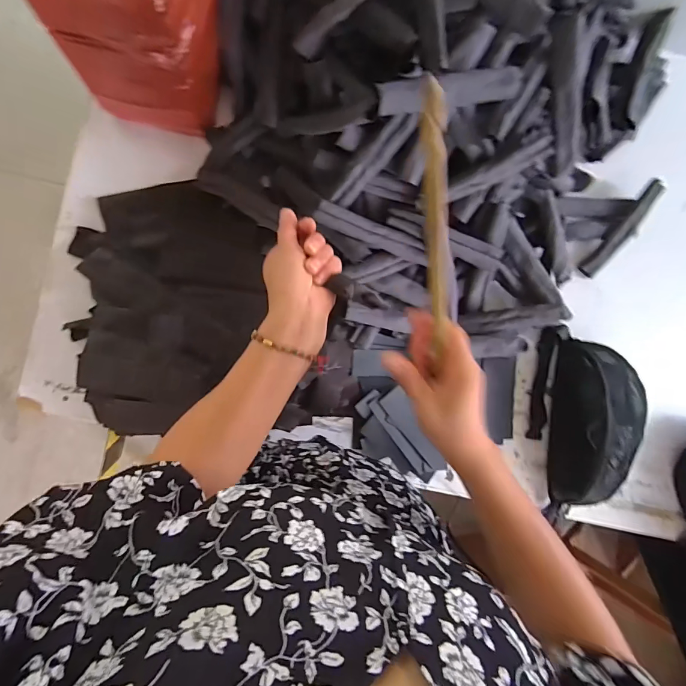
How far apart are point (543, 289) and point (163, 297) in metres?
0.597

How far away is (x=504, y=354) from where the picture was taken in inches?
26.64

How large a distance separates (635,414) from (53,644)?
0.800 meters

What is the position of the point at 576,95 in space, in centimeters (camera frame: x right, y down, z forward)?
(31.1, -33.3, 54.9)

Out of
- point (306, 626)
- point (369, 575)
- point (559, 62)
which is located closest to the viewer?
point (306, 626)

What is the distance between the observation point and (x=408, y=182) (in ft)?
1.792

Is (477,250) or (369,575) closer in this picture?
(369,575)

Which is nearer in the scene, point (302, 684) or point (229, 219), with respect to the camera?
point (302, 684)

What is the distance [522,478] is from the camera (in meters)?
0.735

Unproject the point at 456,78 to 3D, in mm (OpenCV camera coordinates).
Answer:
(137, -323, 489)

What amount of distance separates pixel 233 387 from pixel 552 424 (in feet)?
1.994

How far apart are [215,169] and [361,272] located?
28.1 centimetres

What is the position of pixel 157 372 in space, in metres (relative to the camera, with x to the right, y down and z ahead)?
(-0.273, 0.043, 0.551)

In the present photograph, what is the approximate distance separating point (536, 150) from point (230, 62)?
454 millimetres

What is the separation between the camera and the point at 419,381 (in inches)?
13.83

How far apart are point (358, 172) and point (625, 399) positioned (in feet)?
1.840

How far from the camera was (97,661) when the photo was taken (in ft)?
0.609

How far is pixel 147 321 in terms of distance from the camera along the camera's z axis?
550mm

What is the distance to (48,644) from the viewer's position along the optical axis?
0.179 metres

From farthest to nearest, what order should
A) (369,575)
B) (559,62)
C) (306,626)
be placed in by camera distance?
(559,62), (369,575), (306,626)

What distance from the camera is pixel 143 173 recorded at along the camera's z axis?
66.3 centimetres

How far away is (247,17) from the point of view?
54.1cm

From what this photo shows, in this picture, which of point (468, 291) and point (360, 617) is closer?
point (360, 617)
